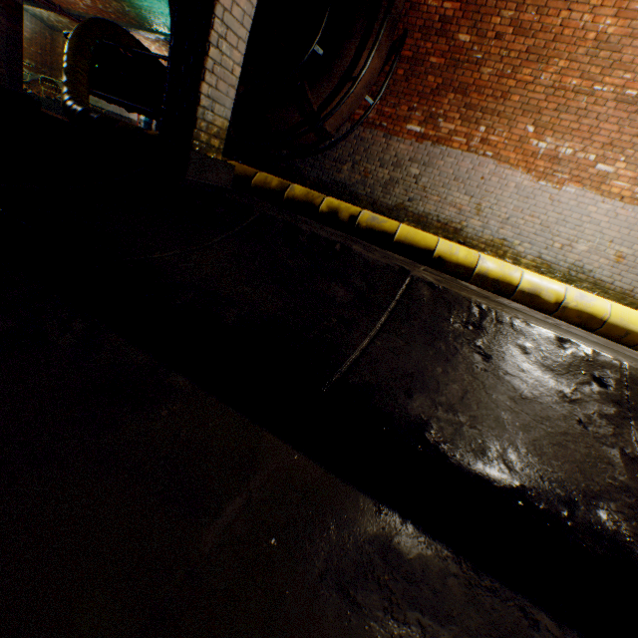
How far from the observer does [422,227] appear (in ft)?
22.6

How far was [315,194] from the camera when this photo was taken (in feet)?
13.0

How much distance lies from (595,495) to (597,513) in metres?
0.10

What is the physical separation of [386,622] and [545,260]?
7091mm

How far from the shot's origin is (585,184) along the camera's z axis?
5.63 meters

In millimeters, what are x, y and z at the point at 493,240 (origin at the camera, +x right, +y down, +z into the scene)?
(3507, -1569, 6395)

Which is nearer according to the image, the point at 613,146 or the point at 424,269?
the point at 424,269

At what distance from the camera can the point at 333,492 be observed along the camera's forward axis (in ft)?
3.10

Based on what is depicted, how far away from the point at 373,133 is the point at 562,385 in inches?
267

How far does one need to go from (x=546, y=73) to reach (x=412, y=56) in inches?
92.3

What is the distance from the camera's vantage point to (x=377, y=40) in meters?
5.18

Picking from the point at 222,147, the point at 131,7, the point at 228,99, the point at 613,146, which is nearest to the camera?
the point at 228,99

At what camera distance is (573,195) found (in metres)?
5.73

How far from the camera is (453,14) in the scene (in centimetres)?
542

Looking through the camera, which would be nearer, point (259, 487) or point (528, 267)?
point (259, 487)

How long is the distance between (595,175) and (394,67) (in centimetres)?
413

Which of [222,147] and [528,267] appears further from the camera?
[528,267]

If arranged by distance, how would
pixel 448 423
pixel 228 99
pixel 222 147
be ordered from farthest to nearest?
pixel 222 147, pixel 228 99, pixel 448 423

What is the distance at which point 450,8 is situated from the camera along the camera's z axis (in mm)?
5383

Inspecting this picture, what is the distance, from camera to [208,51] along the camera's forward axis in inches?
104

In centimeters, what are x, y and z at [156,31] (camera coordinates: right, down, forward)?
(-723, -1276, 1416)

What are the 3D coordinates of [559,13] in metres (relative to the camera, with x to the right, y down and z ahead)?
(3.62, -4.59, 4.79)

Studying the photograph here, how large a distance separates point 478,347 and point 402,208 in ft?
19.2
